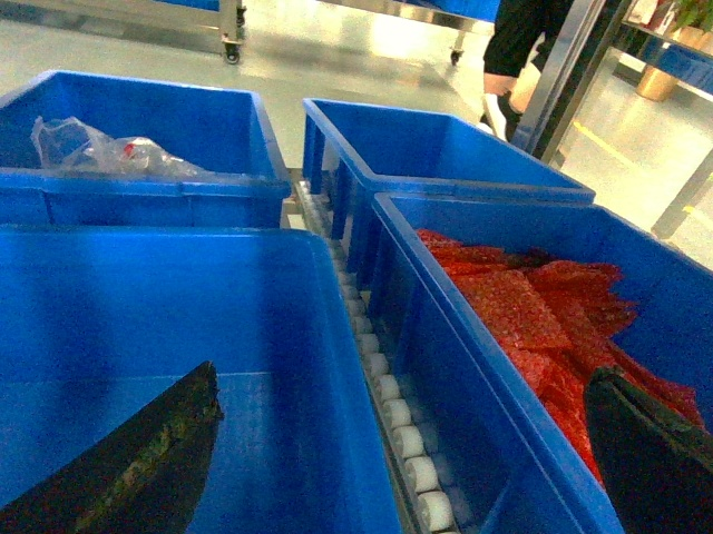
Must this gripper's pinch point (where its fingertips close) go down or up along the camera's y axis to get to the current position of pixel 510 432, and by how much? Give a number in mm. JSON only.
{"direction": "down", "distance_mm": 77}

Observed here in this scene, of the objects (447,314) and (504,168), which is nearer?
(447,314)

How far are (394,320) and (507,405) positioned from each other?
0.789 ft

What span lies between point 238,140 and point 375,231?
0.485m

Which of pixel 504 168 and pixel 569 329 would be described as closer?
pixel 569 329

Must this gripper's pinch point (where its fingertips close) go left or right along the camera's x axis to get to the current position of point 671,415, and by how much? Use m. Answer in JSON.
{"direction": "right", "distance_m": 0.047}

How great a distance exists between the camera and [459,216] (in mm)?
578

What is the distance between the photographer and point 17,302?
360mm

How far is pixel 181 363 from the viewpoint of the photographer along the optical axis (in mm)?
428

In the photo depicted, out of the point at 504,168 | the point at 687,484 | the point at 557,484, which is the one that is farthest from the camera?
the point at 504,168

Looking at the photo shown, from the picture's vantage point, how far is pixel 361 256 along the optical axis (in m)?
0.613

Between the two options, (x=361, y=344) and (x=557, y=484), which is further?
(x=361, y=344)

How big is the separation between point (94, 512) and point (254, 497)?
325 millimetres

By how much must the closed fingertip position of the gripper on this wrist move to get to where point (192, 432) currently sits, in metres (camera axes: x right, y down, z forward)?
(-0.042, 0.006, -0.017)

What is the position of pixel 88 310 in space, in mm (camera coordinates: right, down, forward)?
(-236, 27, 378)

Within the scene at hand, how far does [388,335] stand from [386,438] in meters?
0.126

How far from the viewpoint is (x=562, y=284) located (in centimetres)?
54.4

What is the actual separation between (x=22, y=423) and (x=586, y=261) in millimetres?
693

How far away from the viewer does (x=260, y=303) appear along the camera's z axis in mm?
402

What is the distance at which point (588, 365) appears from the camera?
45.2 cm

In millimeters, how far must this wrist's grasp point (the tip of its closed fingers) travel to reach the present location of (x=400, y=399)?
414

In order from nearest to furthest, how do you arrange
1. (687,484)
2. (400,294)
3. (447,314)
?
(687,484) < (447,314) < (400,294)

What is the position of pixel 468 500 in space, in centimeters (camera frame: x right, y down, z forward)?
(8.3, 18.0, 36.3)

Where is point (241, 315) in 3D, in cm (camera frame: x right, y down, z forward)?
(-11.3, 3.3, 40.7)

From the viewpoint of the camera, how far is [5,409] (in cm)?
38.5

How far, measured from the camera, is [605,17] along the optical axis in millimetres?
743

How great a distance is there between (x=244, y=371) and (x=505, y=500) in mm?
265
